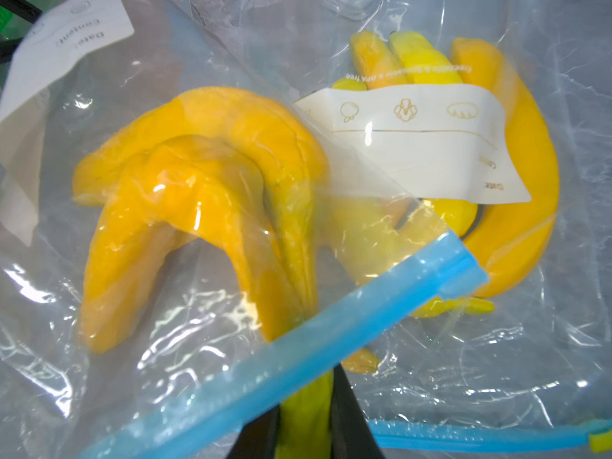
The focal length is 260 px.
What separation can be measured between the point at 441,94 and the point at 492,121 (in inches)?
1.48

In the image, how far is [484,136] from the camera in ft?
0.437

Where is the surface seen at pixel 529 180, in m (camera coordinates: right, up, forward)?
(0.129, 0.027, 0.148)

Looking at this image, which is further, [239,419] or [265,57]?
[265,57]

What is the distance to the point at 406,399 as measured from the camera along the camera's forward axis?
0.155 metres

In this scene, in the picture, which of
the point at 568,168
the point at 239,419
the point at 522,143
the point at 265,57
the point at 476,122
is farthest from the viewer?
the point at 265,57

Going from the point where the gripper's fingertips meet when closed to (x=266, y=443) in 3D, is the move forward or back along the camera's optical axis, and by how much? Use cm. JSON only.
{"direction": "back", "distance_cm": 3.6}

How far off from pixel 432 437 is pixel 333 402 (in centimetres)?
11.6

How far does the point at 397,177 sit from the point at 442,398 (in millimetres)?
124

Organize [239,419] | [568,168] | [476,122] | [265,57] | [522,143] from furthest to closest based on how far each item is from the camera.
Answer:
[265,57] > [568,168] > [522,143] > [476,122] > [239,419]

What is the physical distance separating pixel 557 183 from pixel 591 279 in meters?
0.061

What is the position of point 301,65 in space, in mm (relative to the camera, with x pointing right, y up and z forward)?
(-4, 147, 244)

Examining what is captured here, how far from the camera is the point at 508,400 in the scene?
0.148 metres

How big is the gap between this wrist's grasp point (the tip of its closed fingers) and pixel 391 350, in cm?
8.9

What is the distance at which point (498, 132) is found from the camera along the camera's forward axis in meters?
0.143

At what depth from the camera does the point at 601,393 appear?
14.4 centimetres

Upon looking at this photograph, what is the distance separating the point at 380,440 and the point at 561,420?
98mm

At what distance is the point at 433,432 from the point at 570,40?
0.991 feet

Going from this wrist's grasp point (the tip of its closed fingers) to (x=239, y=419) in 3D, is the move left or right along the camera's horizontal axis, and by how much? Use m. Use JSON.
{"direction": "left", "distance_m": 0.019}

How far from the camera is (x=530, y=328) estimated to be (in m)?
0.157

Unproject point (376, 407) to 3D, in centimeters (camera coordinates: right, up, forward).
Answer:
(4.2, -9.9, 15.6)

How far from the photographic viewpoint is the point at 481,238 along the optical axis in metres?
0.148

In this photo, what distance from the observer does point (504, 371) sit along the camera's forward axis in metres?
0.153

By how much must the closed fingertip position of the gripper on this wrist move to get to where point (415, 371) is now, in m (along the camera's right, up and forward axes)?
(0.067, -0.032, 0.063)

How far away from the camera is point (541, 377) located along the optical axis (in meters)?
0.149

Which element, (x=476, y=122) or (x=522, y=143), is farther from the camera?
(x=522, y=143)

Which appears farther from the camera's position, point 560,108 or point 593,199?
point 560,108
